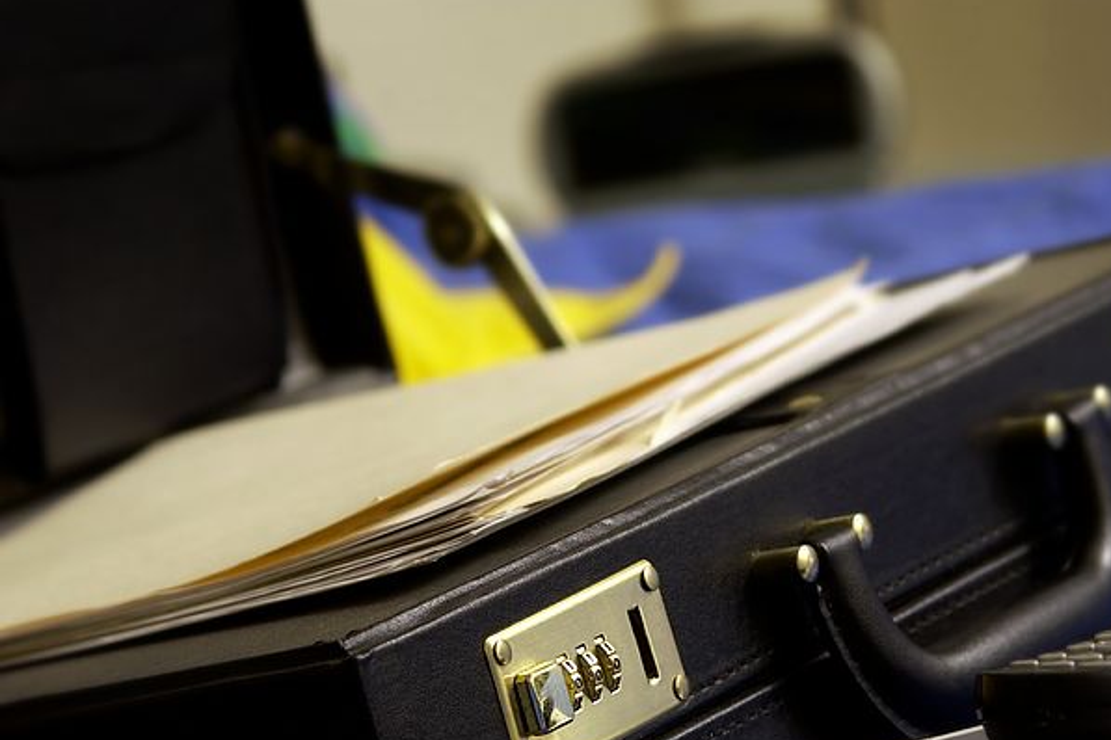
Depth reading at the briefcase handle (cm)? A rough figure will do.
approximately 93 cm
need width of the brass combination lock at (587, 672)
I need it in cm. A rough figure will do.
approximately 6 cm
